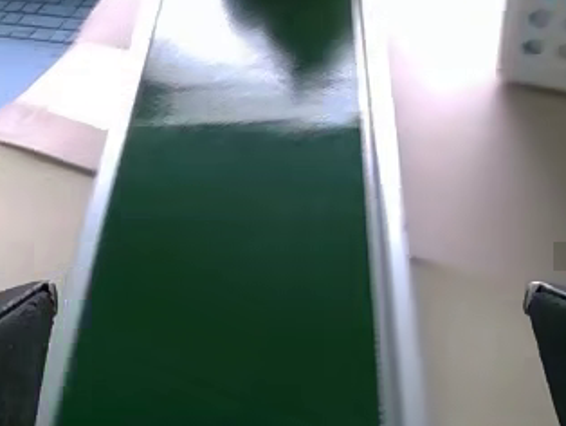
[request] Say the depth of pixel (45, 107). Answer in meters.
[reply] 0.344 meters.
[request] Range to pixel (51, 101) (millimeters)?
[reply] 346 millimeters.
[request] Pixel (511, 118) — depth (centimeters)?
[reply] 32.6 centimeters.
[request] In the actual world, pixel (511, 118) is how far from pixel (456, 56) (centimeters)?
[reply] 5.1 centimeters.
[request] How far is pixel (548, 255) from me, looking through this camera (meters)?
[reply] 0.261 meters.
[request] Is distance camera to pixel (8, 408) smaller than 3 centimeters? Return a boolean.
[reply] False
